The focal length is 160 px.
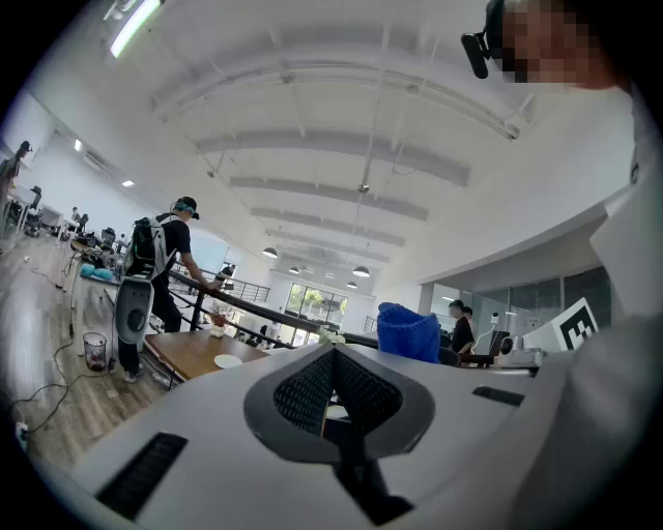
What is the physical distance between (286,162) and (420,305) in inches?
171.91

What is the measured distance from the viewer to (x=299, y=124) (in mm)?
1876

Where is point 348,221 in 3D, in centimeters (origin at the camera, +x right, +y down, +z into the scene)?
(51.9, -138.7, 449.9)

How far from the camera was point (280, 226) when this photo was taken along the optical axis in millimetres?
5567

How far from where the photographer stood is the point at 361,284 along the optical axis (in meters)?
7.092

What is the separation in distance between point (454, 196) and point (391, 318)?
3.427 meters

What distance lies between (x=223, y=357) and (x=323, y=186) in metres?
3.716

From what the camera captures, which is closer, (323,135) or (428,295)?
(323,135)

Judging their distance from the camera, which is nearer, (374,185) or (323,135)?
(323,135)

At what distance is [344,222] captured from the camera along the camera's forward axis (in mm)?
4639

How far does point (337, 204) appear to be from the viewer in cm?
389.1

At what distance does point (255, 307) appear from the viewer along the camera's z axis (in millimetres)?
1157

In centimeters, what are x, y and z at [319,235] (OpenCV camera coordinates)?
(-41.9, -118.9, 566.0)

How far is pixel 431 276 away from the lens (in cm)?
289.8

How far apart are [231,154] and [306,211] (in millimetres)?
2560

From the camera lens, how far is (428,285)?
339.3cm

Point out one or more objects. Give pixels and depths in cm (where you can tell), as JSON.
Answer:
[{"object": "small white plate", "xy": [229, 360], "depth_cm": 68.0}, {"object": "person", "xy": [155, 278]}]

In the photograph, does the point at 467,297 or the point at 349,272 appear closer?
the point at 467,297
